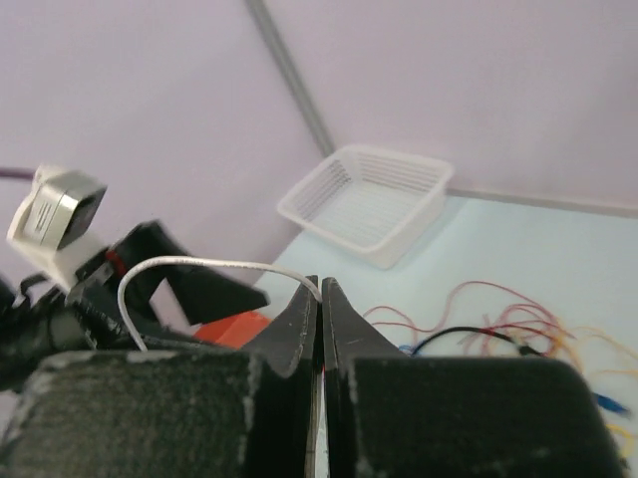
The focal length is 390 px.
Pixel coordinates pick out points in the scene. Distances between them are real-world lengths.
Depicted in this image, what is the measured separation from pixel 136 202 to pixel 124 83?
21.6 cm

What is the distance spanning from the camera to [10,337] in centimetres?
26.4

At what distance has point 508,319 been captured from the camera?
59.4 centimetres

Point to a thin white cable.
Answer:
(189, 261)

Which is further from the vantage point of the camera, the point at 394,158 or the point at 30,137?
the point at 394,158

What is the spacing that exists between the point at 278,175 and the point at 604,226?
0.68 meters

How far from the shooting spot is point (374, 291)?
2.463 ft

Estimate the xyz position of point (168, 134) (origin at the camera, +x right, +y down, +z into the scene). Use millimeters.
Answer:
(-304, -210, 763)

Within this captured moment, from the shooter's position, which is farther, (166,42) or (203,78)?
(203,78)

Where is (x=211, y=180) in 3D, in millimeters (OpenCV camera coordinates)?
(-243, -133, 848)

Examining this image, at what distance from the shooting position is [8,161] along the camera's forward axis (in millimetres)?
602

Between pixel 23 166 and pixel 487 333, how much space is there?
2.545ft

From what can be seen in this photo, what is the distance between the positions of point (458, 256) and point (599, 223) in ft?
0.76

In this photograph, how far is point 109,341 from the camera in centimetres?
23.0

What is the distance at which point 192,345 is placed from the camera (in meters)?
0.25

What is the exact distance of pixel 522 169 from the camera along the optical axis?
72.1cm

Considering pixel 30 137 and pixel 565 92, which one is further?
pixel 30 137

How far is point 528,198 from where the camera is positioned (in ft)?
2.45
